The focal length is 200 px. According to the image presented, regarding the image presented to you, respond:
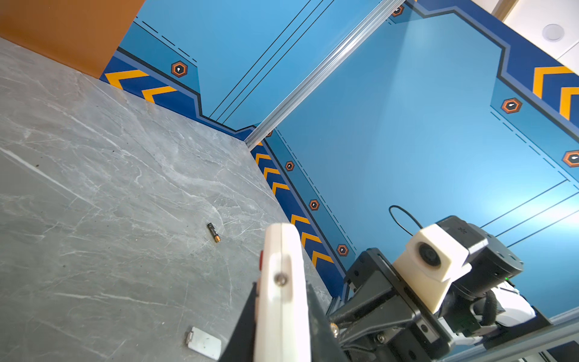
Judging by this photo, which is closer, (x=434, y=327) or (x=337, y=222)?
(x=434, y=327)

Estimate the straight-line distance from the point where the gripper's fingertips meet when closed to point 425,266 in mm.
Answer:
151

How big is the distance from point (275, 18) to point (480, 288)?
710 millimetres

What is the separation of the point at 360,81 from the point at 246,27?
1.561 feet

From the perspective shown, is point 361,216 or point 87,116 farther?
point 361,216

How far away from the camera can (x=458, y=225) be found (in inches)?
6.80

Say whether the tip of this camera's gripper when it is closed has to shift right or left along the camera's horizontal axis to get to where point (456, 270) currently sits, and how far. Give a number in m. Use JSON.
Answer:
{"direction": "right", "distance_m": 0.137}

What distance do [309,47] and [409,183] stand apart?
23.00 inches

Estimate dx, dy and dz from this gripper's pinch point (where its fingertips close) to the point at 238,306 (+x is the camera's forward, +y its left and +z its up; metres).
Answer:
(0.304, 0.084, -0.186)

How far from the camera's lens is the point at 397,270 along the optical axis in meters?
0.219

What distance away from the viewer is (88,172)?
323 mm

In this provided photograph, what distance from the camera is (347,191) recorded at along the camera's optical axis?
0.801 m

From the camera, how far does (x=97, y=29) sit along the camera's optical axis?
41.5cm

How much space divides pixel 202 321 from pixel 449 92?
2.985 ft

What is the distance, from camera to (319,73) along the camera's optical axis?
0.859m

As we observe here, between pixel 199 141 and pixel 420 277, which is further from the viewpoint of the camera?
pixel 199 141

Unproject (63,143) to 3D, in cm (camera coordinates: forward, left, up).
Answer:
(32.0, 34.6, 5.1)

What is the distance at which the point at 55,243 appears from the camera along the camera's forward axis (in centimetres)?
24.5

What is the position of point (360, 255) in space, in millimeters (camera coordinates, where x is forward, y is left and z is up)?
(242, -94, -88)

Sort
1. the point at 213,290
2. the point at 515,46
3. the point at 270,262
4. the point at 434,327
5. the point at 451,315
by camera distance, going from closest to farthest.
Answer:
the point at 270,262
the point at 434,327
the point at 451,315
the point at 213,290
the point at 515,46

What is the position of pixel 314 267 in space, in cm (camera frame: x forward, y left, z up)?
(75.9, -12.1, -31.6)

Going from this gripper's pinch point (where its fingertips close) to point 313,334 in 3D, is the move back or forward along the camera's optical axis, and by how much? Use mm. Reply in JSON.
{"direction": "back", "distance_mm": 28}

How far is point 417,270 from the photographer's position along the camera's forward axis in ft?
0.630

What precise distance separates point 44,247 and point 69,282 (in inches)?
1.92

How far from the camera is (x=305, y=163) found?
89.0 cm

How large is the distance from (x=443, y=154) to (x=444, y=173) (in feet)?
0.191

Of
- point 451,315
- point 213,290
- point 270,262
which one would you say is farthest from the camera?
point 213,290
